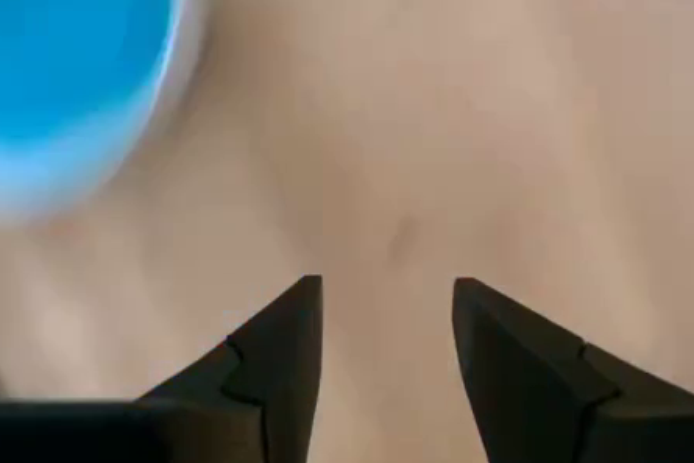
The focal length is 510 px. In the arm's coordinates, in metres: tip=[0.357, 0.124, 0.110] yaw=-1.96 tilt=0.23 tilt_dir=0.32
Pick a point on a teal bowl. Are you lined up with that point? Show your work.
Teal bowl: at (5, 45)
Spot straight below the gripper: (413, 209)
Gap right in the image: about -0.179 m
Gap up in the image: about 0.073 m
Image right, in the arm's axes = (cos(yaw), sin(yaw)) = (cos(-1.96), sin(-1.96)) = (-0.379, -0.925)
Image up, in the arm's axes = (-sin(yaw), cos(yaw)) = (0.925, -0.379)
Move = gap right * image right + gap up * image up = -0.179 * (-0.379, -0.925) + 0.073 * (0.925, -0.379) = (0.135, 0.138) m
Target = tip + move = (0.357, 0.124) + (0.135, 0.138) = (0.492, 0.262) m
Distance to move = sqrt(0.135^2 + 0.138^2) = 0.193 m
Lined up (within 0.02 m)? 0.193 >= 0.02, so no
